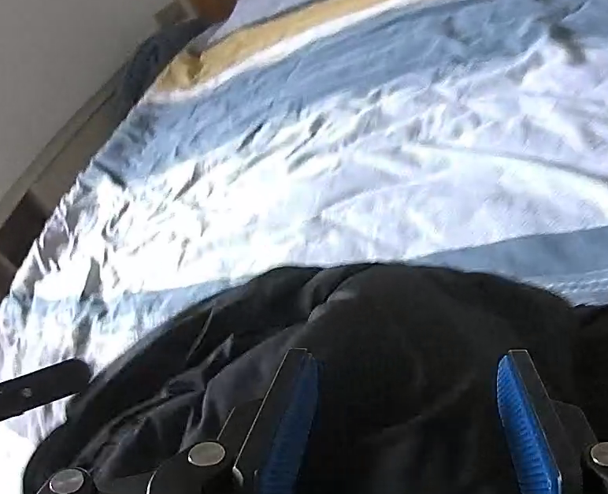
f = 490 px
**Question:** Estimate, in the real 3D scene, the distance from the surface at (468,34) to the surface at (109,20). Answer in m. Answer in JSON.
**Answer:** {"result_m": 1.819}

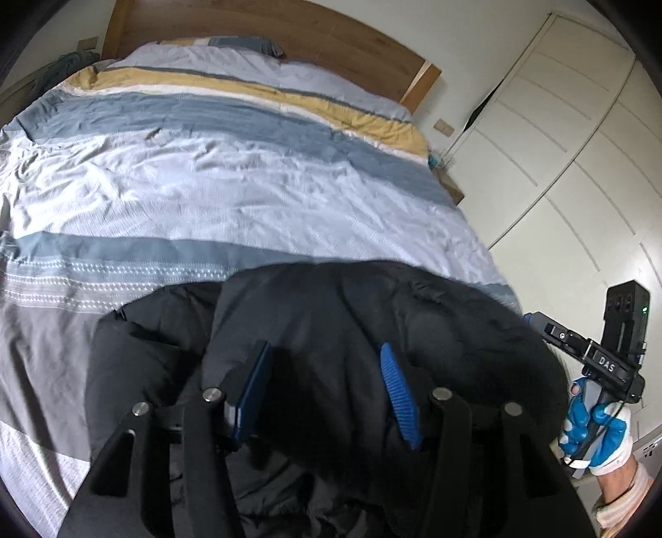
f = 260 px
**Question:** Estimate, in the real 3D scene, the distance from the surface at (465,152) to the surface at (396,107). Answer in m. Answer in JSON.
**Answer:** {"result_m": 0.773}

